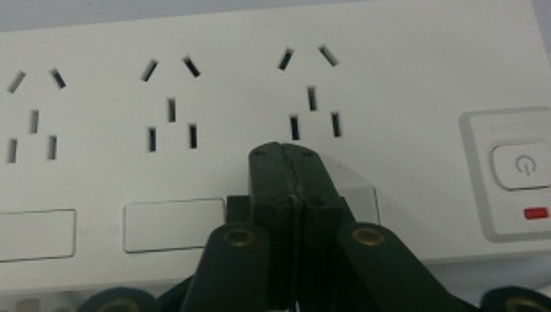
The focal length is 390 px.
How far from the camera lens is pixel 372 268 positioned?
65 mm

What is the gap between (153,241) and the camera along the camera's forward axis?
10.9 centimetres

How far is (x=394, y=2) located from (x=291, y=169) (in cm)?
7.7

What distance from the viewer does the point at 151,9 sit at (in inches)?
6.14

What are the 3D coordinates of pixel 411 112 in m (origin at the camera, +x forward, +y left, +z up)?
(0.121, -0.042, 0.013)

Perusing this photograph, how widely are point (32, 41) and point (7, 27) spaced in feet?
0.143

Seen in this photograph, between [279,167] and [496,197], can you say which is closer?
[279,167]

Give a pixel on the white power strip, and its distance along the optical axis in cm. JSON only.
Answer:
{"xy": [227, 109], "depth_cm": 12.0}

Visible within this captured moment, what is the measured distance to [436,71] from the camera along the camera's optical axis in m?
0.125

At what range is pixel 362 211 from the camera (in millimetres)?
113

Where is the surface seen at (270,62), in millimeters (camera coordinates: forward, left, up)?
(124, 2, 30)

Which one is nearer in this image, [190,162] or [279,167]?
[279,167]

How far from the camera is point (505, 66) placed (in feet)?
0.414

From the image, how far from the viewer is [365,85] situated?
123 millimetres

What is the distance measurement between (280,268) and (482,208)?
0.068 metres

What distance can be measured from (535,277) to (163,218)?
12.3 centimetres

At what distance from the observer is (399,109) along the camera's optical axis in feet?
0.399
